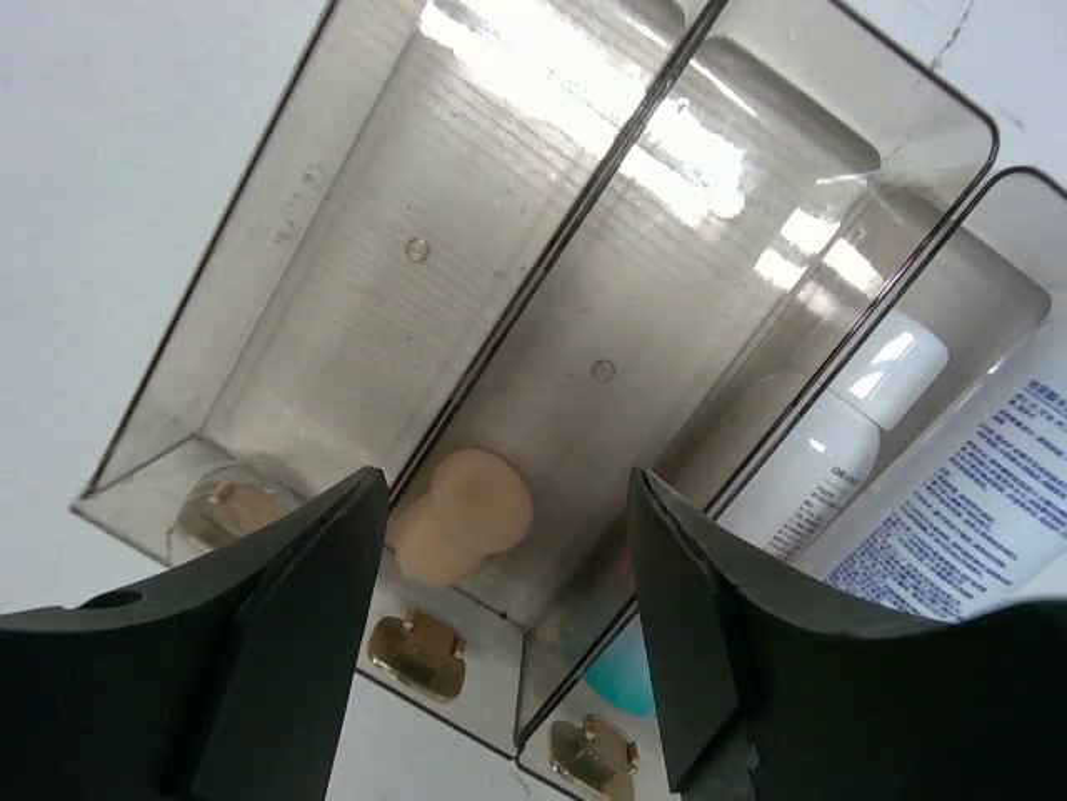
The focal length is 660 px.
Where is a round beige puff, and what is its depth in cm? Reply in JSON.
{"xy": [484, 504], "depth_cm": 22.1}
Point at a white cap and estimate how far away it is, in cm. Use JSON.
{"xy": [902, 357], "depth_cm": 19.4}
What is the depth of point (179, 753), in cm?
6.6
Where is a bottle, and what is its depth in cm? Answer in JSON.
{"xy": [961, 521], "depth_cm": 16.2}
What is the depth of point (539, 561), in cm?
26.3
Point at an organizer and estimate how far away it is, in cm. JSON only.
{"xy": [527, 232], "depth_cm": 22.7}
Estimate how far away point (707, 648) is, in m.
0.084
